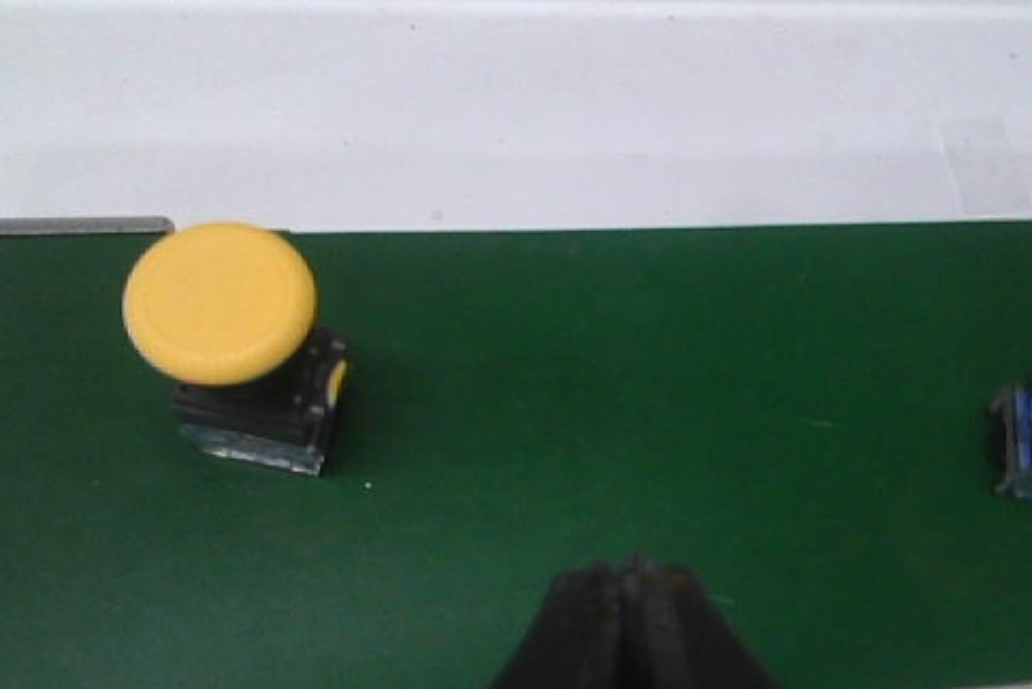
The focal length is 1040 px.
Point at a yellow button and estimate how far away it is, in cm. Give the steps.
Location: (218, 306)
Edge pixels: (219, 225), (219, 385)
Size in the image = 385 - 225 = 160 px
Real size ≈ 3.8 cm
Depth = focal length * real size / size in the image = 1040 * 3.8 / 160 = 24.7 cm
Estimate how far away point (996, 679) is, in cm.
29.8
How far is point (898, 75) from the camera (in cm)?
46.7
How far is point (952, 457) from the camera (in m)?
0.322
